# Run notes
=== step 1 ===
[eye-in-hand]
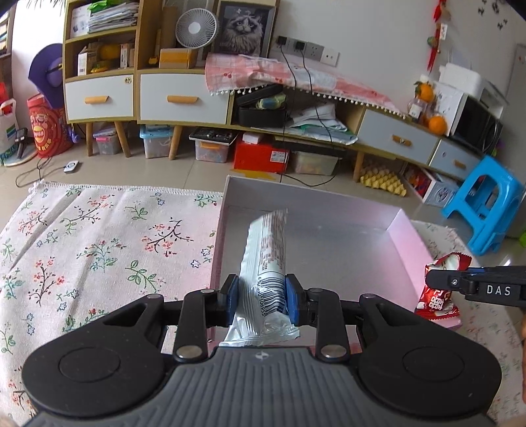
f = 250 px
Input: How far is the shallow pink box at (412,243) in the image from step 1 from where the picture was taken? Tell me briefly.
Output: Maybe 28.0 centimeters.
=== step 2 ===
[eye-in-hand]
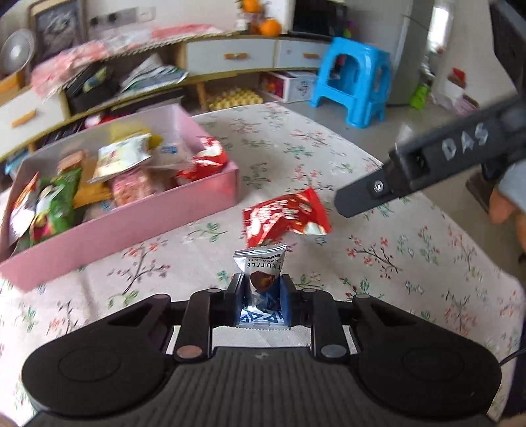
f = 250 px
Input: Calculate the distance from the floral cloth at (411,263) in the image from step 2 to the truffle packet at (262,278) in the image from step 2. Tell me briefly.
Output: About 17.1 centimeters, straight-line.
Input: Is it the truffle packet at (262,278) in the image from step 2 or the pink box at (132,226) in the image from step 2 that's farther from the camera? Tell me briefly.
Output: Probably the pink box.
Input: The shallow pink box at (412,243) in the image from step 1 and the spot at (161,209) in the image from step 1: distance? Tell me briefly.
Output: 32.4 centimeters or so.
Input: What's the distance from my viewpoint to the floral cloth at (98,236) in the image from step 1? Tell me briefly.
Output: Estimated at 22.7 centimeters.
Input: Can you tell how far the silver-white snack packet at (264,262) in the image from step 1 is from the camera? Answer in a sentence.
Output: The camera is 13.9 centimeters from the silver-white snack packet at (264,262) in the image from step 1.
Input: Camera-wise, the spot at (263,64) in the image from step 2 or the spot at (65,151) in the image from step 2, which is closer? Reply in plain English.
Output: Should be the spot at (65,151) in the image from step 2.
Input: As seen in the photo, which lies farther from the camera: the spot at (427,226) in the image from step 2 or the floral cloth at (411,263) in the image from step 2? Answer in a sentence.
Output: It's the spot at (427,226) in the image from step 2.
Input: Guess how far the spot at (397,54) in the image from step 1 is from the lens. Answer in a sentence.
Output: I'd say 89.4 centimeters.
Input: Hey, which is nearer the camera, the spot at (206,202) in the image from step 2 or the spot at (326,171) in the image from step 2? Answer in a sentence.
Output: That's the spot at (206,202) in the image from step 2.
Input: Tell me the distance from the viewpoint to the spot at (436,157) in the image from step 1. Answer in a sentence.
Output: The depth is 100.3 centimeters.
